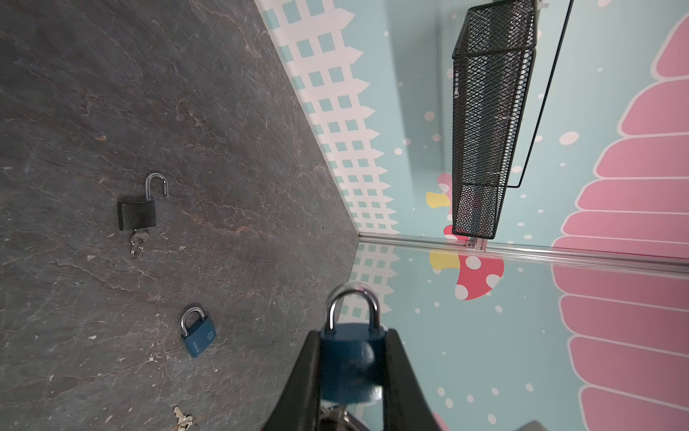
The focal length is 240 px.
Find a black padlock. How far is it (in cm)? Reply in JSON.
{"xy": [135, 213], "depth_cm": 26.2}
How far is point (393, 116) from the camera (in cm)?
56.8
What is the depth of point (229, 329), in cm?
39.6
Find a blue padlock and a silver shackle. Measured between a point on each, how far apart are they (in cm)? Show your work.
Blue padlock: at (199, 336), depth ≈ 33.3 cm
Silver shackle: at (364, 289), depth ≈ 9.0 cm
Gap across the image ≈ 25.3 cm
Depth gap = 33.3 − 9.0 = 24.3 cm
Distance = √(gap across the image² + depth gap²) = √(25.3² + 24.3²) = 35.1 cm
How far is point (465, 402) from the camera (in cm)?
61.7
